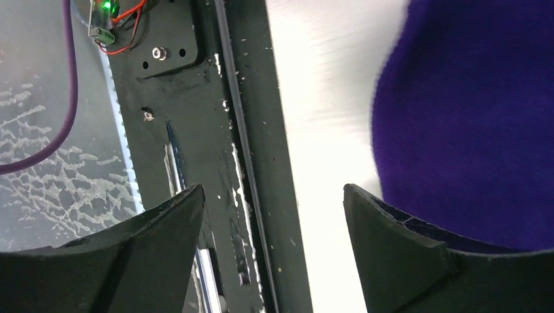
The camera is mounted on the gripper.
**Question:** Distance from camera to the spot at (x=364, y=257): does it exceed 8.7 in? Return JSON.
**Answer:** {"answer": false}

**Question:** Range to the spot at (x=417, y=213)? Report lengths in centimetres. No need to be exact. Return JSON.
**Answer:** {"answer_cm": 18}

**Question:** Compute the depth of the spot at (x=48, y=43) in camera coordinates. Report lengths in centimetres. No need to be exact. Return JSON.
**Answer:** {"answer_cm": 29}

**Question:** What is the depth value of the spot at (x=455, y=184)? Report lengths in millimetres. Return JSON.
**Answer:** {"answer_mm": 164}

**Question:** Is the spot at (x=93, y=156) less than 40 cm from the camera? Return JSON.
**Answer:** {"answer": true}

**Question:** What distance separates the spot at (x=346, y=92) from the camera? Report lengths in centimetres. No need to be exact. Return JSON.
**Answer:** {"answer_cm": 18}

